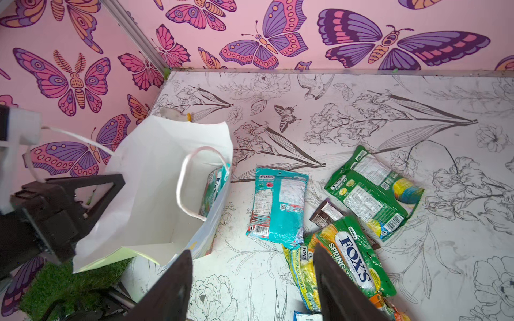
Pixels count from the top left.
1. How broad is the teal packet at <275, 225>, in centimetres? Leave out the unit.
11.9
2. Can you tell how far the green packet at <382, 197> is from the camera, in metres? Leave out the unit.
0.369
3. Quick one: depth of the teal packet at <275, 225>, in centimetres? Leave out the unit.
39.9
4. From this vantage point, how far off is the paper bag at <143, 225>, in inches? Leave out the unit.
12.0
